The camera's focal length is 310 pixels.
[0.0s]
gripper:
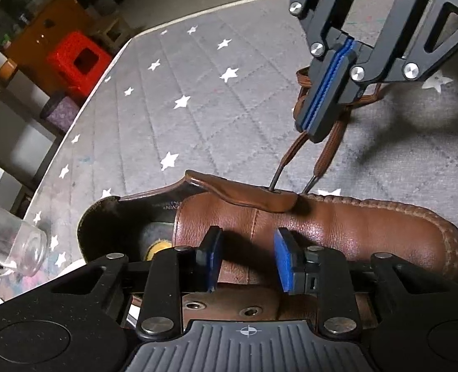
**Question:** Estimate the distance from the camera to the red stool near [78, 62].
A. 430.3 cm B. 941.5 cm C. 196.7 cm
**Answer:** C.

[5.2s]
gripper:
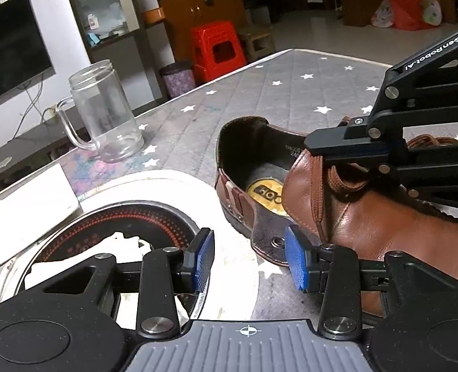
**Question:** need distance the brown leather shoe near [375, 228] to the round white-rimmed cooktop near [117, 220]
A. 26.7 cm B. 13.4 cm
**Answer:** A.

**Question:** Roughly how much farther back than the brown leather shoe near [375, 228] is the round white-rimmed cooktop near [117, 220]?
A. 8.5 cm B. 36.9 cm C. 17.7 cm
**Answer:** C.

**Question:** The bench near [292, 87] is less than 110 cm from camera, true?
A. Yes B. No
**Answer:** A.

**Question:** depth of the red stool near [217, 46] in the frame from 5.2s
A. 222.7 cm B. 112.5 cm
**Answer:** A.

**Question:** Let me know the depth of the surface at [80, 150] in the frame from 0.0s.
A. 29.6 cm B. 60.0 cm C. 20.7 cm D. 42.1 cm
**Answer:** D.

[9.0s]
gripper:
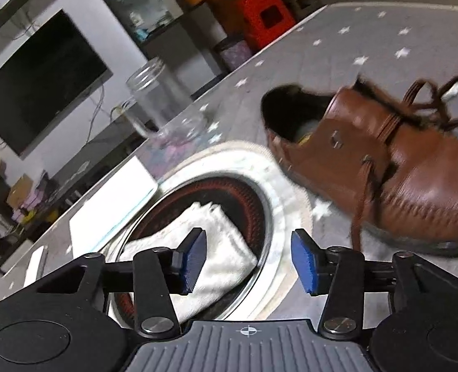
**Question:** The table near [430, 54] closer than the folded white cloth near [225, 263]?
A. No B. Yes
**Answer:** A.

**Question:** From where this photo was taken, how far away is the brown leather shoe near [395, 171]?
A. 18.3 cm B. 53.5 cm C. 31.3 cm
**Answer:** A.

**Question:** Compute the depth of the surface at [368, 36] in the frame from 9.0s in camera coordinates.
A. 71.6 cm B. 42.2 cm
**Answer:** B.

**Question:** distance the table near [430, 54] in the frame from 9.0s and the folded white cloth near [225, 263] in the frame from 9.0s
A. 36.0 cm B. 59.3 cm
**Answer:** A.

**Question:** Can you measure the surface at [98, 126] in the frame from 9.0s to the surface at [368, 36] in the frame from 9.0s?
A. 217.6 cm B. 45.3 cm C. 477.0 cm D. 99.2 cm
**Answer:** A.

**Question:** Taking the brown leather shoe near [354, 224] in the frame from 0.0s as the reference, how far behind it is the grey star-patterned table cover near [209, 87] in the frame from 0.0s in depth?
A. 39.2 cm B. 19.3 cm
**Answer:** B.

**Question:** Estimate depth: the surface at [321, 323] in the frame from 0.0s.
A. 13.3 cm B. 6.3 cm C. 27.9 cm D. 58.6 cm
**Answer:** B.

